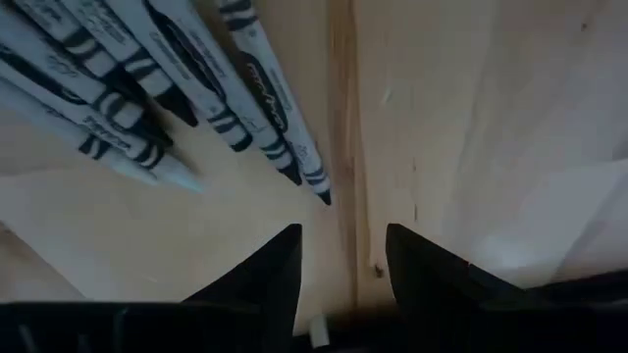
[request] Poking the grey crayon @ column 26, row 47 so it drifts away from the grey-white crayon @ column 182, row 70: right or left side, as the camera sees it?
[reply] Right
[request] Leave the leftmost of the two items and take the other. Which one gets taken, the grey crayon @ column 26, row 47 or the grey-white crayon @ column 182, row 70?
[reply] The grey-white crayon
